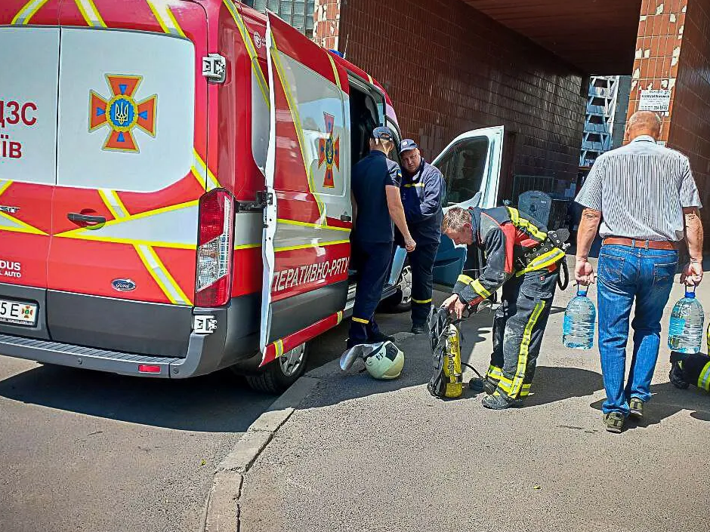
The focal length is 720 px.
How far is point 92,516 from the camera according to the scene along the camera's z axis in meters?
3.26

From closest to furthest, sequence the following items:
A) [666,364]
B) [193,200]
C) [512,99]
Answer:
1. [193,200]
2. [666,364]
3. [512,99]

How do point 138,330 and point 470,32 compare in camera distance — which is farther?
point 470,32

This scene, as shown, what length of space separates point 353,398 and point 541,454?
1.41 meters

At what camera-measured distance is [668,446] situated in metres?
4.06

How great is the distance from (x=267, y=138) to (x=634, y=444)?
2770 mm

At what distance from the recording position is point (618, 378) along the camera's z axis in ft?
14.0

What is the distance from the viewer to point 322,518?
10.5 feet

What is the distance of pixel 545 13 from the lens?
15.2 meters

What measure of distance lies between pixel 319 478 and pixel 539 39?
1625 cm

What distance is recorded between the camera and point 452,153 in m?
7.95

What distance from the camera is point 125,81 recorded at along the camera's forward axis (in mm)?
3959

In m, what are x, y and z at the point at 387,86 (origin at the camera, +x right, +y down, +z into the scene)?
(0.58, -3.19, 12.86)

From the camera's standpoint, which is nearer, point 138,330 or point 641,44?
point 138,330

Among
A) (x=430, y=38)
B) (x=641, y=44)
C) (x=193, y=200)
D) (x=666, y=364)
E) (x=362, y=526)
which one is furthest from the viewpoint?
(x=430, y=38)

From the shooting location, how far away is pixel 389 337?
579 cm

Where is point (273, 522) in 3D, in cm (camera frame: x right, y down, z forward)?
(-36, 113, 314)

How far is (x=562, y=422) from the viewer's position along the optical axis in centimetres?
442

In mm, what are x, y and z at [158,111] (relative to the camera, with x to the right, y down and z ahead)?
(-1049, -827, 3926)

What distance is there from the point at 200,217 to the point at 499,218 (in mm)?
1987

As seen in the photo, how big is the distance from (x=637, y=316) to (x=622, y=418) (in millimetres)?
635

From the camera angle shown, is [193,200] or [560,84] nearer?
[193,200]

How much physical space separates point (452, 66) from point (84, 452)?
487 inches
